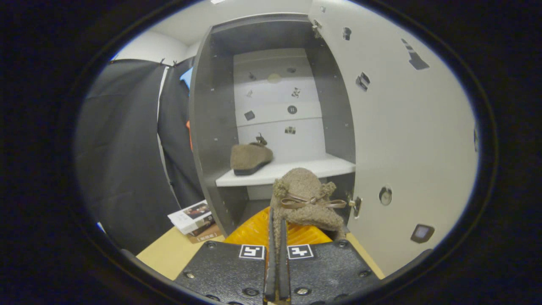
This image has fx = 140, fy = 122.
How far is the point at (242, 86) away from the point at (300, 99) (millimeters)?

approximately 255 mm

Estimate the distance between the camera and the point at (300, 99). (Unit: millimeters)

approximately 507 mm

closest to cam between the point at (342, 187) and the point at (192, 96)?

the point at (192, 96)

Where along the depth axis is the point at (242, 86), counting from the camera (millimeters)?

approximately 508 mm

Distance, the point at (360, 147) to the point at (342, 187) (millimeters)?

approximately 182 mm

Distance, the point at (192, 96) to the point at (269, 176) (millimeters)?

approximately 285 mm

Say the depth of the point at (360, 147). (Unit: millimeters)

approximately 253 mm

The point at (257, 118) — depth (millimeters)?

approximately 523 mm

